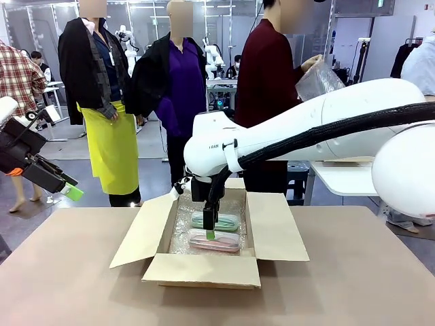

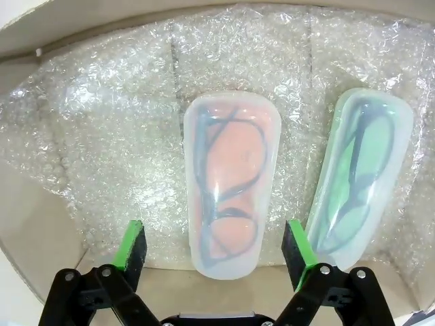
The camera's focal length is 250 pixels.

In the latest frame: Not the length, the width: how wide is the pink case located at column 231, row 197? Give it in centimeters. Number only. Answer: 6.7
